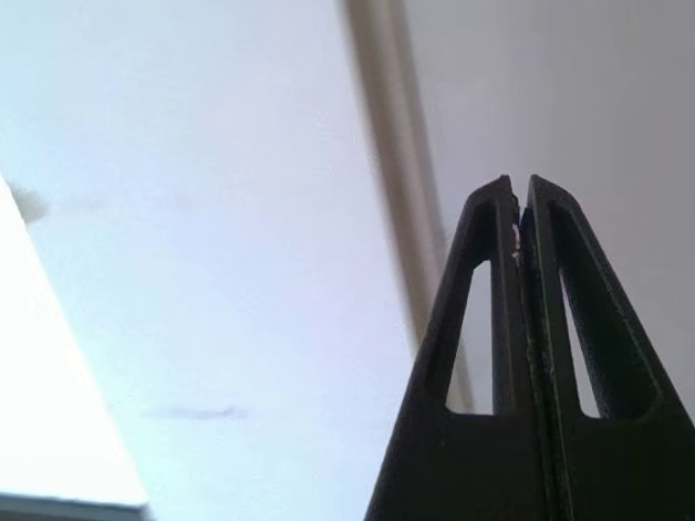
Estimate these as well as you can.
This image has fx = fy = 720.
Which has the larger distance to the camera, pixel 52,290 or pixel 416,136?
That's pixel 52,290.

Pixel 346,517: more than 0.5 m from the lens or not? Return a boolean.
true

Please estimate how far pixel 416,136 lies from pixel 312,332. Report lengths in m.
Looks like 0.226 m.

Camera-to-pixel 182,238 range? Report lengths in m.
It's about 0.716 m away.

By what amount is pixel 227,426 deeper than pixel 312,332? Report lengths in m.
I'd say 0.114 m.

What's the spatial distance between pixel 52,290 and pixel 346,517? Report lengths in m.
Approximately 0.404 m.

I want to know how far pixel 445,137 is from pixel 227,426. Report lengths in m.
Straight line: 0.425 m.

